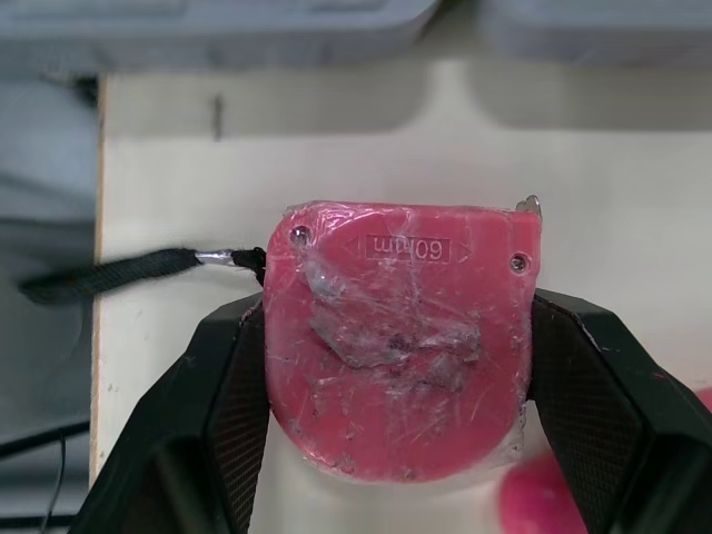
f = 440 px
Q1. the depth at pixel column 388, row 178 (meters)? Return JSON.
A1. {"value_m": 0.107}

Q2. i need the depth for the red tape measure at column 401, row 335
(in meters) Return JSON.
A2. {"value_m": 0.085}

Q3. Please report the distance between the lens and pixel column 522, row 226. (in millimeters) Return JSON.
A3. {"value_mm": 88}

